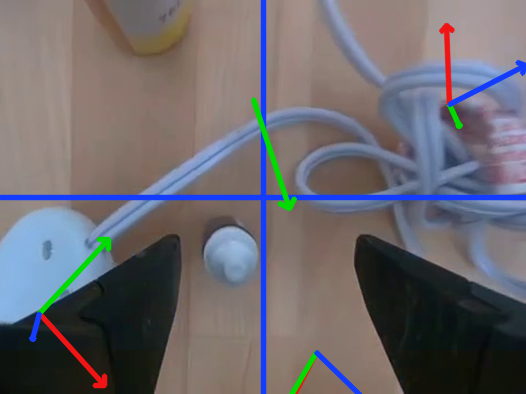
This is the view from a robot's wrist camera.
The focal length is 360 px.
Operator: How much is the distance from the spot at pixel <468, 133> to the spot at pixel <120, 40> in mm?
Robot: Measured point to point, the spot at pixel <468, 133> and the spot at pixel <120, 40> are 126 mm apart.
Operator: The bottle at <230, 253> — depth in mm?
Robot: The z-distance from the camera to the bottle at <230, 253> is 105 mm.
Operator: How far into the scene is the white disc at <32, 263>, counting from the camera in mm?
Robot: The white disc at <32, 263> has a depth from the camera of 110 mm.
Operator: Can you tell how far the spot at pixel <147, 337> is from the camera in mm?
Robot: The spot at pixel <147, 337> sits 86 mm from the camera.
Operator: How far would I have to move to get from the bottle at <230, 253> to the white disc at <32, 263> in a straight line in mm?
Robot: The distance separating the bottle at <230, 253> and the white disc at <32, 263> is roughly 66 mm.
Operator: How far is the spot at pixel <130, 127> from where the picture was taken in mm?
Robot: The spot at pixel <130, 127> sits 135 mm from the camera.
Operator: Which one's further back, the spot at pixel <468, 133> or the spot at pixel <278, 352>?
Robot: In terms of distance to the camera, between the spot at pixel <468, 133> and the spot at pixel <278, 352> the larger belongs to the spot at pixel <278, 352>.
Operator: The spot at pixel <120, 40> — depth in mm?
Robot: In camera coordinates, the spot at pixel <120, 40> has a depth of 130 mm.
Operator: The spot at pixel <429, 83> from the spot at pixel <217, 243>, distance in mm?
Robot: The actual distance between the spot at pixel <429, 83> and the spot at pixel <217, 243> is close to 74 mm.
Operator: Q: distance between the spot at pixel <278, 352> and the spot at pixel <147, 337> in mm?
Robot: In the real scene, the spot at pixel <278, 352> and the spot at pixel <147, 337> are separated by 84 mm, point to point.
